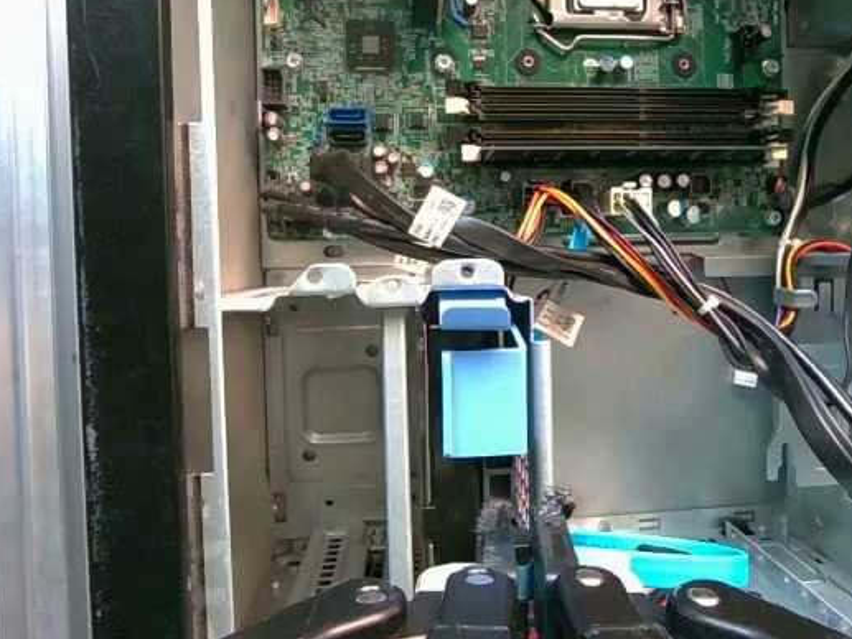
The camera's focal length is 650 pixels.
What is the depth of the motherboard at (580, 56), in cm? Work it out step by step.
True span ≈ 24.4 cm
Endpoints: (259, 56), (781, 56)
Span in pixels = 781 - 259 = 522 px
Depth = focal length * true span / span in pixels = 650 * 24.4 / 522 = 30.4 cm
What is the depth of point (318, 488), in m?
0.304
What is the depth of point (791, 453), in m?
0.272
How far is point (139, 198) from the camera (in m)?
0.131
